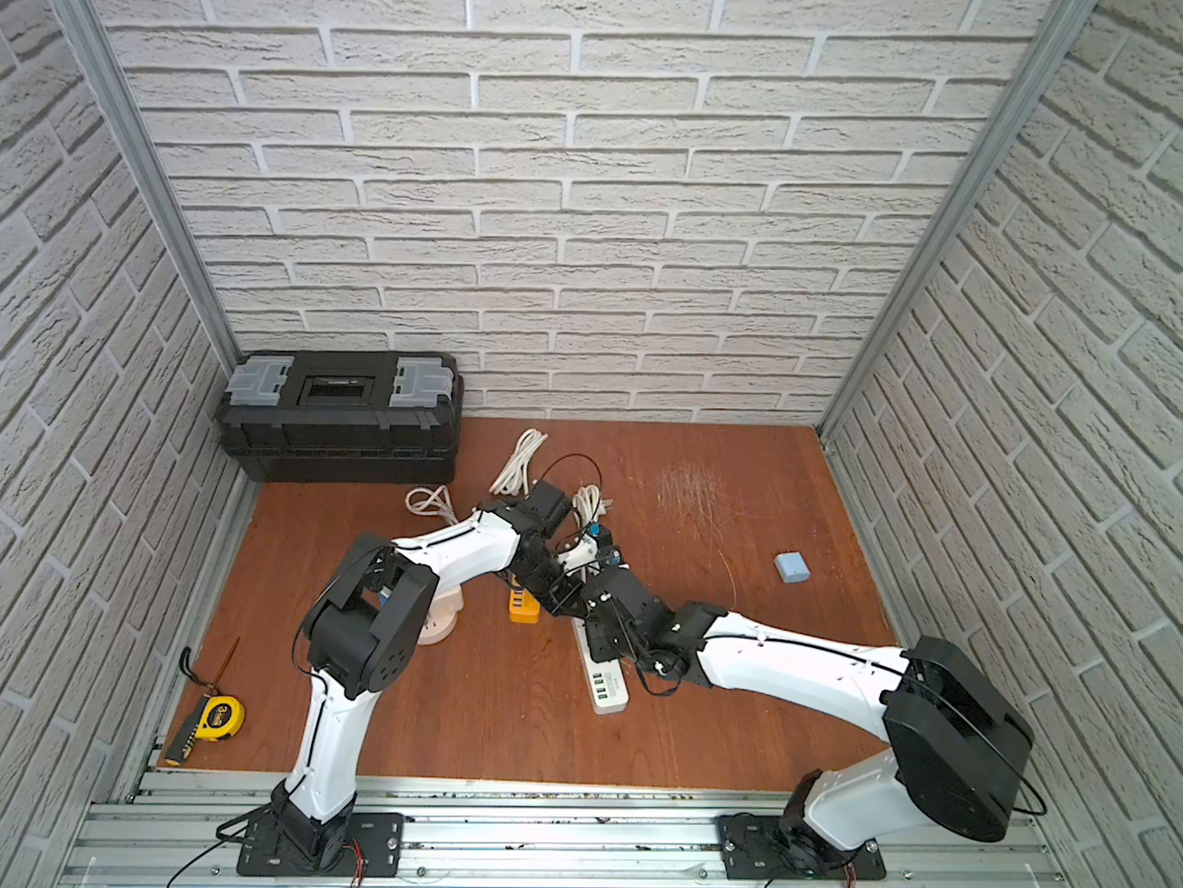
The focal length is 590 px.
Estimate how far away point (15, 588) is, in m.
0.650
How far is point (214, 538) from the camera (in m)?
1.100
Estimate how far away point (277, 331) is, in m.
1.105
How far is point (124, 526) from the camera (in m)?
0.832
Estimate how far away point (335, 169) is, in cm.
87.5
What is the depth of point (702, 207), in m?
0.919
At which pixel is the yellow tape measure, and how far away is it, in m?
(214, 718), 0.835 m
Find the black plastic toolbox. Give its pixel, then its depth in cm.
(282, 416), 100.5 cm
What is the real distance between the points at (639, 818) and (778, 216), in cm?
91.2
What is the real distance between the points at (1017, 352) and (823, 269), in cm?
31.6
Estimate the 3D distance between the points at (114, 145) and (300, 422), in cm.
44.8
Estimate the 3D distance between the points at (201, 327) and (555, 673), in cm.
84.4
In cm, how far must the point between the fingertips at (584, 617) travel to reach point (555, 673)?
9.7
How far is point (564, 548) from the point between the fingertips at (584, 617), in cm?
13.8
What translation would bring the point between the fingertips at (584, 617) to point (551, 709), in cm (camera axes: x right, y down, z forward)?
-5.6, 12.4, -5.4
